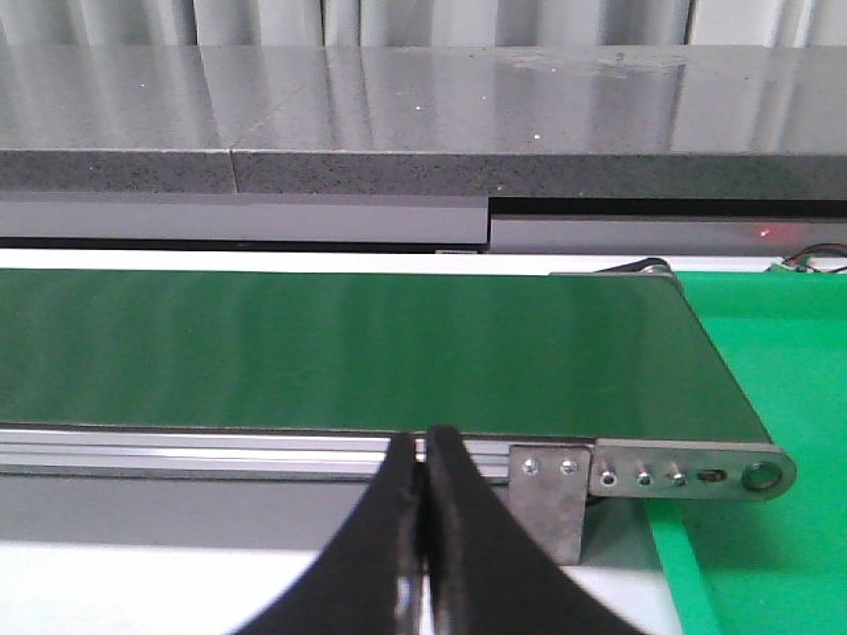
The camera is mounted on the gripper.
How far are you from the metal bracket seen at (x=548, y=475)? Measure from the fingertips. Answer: That's about 173 mm.
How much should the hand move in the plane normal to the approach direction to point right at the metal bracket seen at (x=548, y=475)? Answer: It's 51 mm to the right and 95 mm down in the gripper's frame.
